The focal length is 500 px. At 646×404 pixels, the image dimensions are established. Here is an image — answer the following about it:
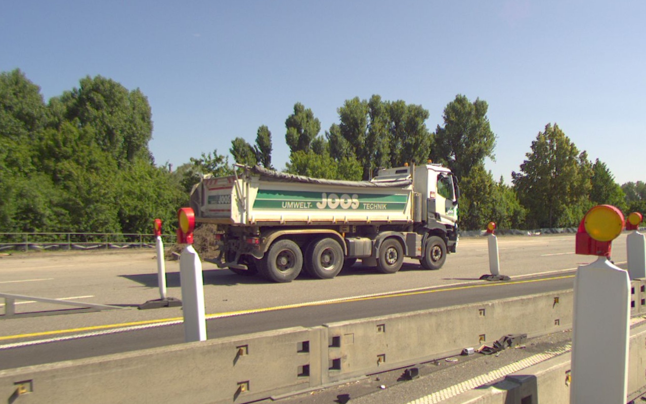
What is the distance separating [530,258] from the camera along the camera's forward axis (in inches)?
802

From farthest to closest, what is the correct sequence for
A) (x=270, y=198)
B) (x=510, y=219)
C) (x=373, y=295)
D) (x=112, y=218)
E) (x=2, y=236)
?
(x=510, y=219), (x=112, y=218), (x=2, y=236), (x=270, y=198), (x=373, y=295)

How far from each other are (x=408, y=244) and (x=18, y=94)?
187 ft

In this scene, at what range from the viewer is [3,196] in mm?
25464

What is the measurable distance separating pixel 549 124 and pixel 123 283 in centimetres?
5731

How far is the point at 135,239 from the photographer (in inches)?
1278

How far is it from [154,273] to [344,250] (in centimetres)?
540

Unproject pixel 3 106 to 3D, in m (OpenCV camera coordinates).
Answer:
(-39.92, -11.49, 64.23)

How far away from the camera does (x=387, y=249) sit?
14586 millimetres

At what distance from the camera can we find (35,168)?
29.1m

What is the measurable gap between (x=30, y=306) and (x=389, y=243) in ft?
30.1

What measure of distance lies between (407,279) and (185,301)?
6135mm

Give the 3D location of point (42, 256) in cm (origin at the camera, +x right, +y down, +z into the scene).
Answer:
(-1077, 202, 1952)

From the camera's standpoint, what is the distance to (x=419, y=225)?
16346 millimetres

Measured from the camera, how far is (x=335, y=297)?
1004 cm

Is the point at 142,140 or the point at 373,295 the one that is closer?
the point at 373,295

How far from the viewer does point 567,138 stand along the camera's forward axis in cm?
5610

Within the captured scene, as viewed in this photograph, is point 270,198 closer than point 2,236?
Yes

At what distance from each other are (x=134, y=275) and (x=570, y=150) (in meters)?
53.1

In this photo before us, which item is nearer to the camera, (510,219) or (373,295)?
(373,295)

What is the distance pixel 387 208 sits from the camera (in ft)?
47.8

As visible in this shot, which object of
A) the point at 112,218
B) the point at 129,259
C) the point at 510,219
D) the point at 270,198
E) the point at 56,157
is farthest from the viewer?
the point at 510,219

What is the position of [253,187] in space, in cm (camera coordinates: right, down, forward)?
(-165, -33, 1206)
